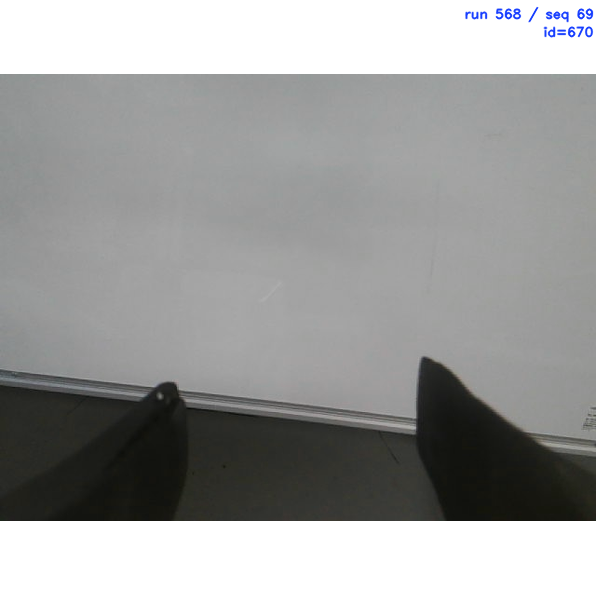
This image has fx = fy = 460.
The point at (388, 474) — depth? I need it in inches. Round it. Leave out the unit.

40

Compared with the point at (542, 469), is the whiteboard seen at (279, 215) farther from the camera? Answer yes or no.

Yes.

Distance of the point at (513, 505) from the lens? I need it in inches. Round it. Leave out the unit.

3

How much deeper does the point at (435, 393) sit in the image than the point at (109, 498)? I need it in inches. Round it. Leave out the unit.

1

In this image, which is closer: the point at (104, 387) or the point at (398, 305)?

point at (398, 305)

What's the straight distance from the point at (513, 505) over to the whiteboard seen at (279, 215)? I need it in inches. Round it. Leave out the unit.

11

